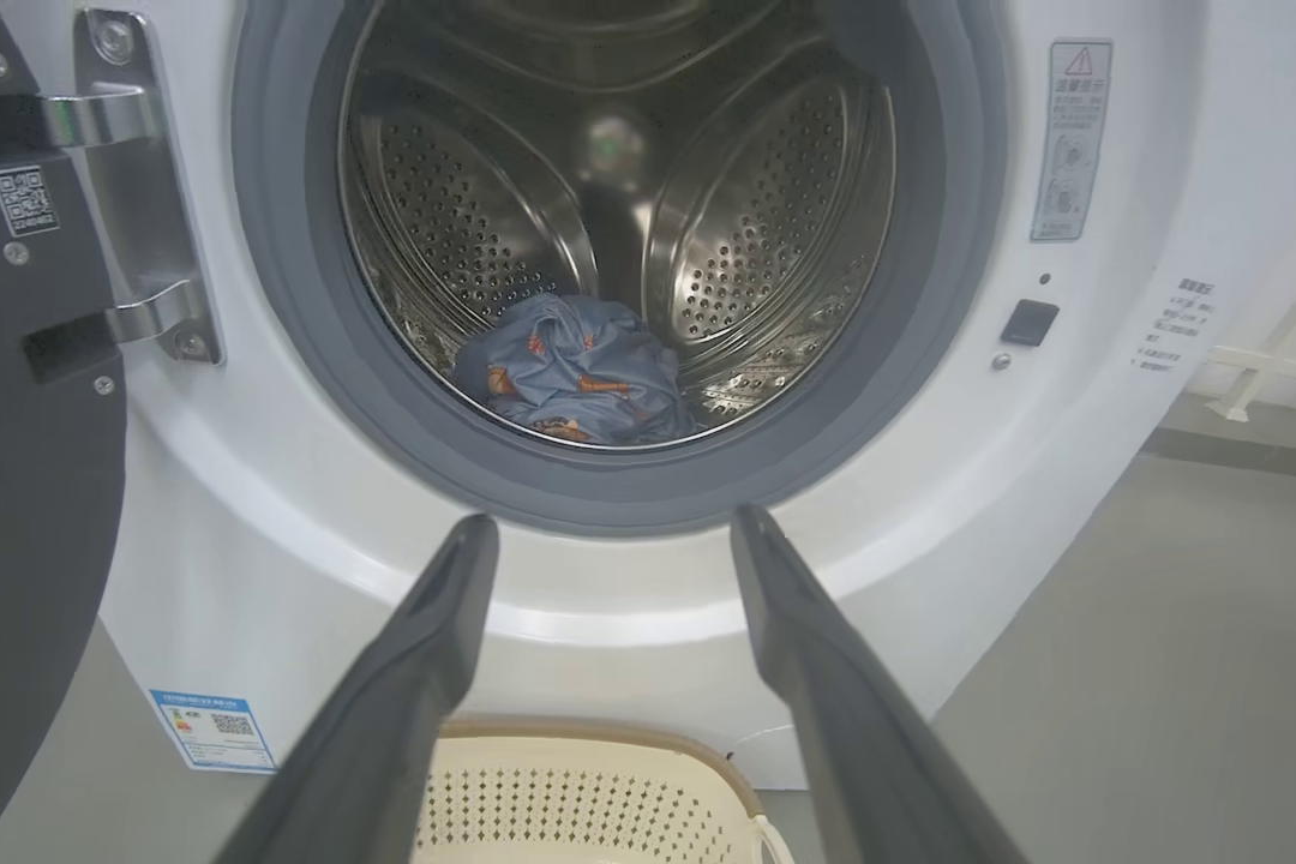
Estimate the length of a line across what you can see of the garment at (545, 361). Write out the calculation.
Physical size ≈ 16.7 cm
Opposite edges: (464, 345), (677, 388)
Size in pixels = sqrt((677 - 464)^2 + (388 - 345)^2) = 217 px
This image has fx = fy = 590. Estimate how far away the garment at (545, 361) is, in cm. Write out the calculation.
Distance = focal length * physical size / size in pixels = 590 * 16.7 / 217 = 45.4 cm
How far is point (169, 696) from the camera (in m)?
0.381
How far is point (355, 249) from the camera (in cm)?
30.7
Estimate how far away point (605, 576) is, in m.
0.368
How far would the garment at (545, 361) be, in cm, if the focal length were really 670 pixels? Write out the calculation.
Distance = focal length * physical size / size in pixels = 670 * 16.7 / 217 = 51.6 cm
